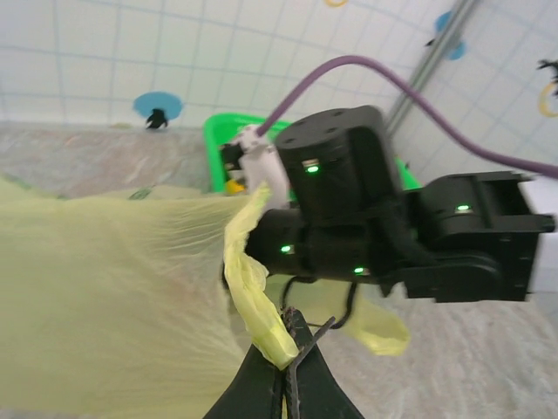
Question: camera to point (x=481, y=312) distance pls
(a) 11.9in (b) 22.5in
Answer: b

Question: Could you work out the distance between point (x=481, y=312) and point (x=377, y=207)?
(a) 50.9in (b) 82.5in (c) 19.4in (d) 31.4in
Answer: c

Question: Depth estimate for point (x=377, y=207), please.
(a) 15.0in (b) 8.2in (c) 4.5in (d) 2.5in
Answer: b

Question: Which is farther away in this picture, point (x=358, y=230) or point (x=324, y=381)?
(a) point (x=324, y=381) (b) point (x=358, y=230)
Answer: b

